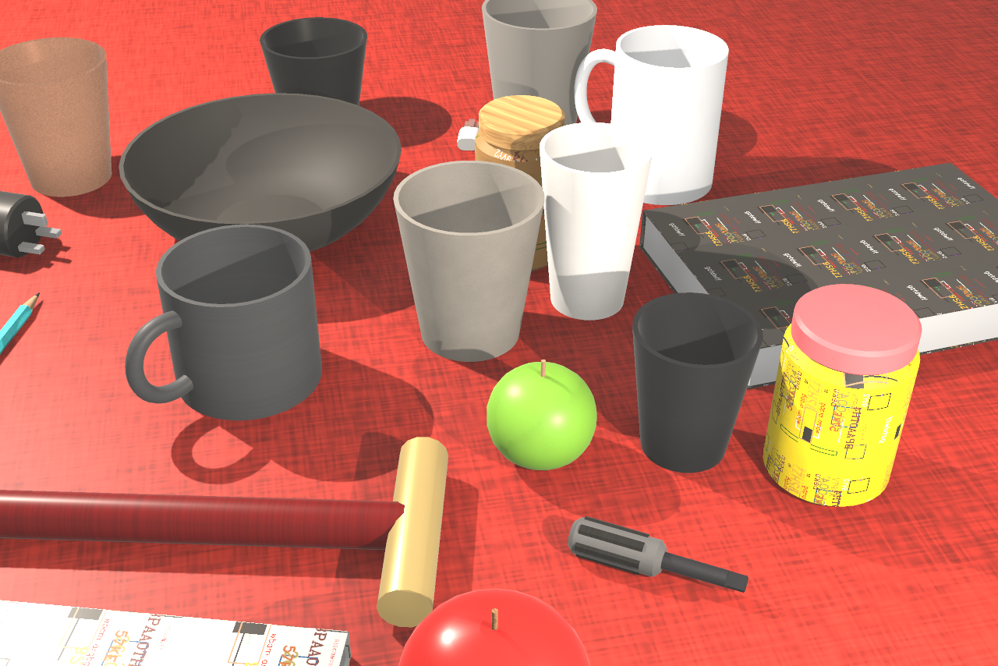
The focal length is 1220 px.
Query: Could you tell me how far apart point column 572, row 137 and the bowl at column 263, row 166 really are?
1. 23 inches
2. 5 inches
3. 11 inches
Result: 3
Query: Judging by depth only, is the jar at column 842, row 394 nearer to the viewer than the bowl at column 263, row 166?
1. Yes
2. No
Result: 1
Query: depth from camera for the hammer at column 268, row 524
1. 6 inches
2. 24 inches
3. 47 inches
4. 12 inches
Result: 2
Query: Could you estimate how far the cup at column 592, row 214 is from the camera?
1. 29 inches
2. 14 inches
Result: 1
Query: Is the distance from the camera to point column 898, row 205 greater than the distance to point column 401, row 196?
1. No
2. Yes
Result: 2
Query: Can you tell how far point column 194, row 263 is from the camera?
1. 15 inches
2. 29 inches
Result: 2
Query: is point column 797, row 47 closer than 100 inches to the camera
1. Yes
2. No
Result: 1
